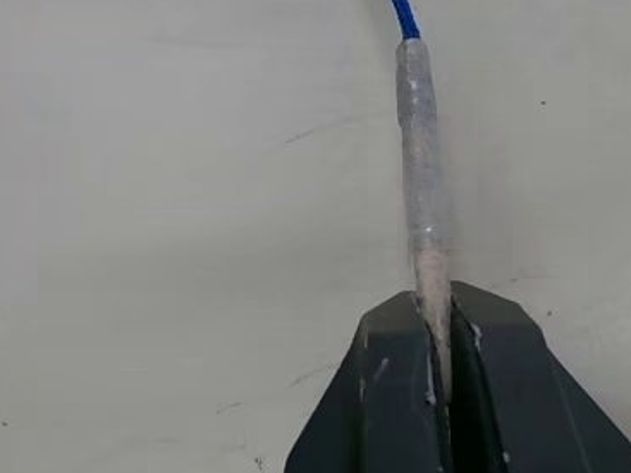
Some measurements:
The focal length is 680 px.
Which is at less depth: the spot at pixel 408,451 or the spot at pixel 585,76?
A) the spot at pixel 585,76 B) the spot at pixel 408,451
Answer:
B
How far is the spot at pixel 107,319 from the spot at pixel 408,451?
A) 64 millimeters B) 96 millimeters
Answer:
A
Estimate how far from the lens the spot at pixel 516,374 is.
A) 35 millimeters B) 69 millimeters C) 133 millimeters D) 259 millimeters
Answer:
B
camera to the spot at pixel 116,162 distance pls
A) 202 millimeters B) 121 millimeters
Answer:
B
